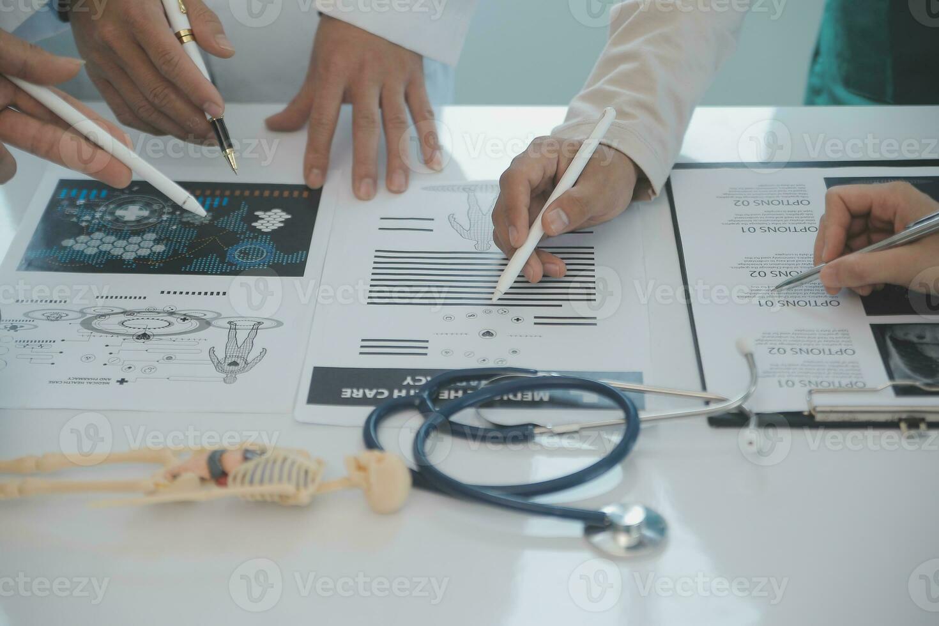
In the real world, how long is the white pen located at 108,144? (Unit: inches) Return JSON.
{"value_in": 8}
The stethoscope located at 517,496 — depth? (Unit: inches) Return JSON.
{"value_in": 29}
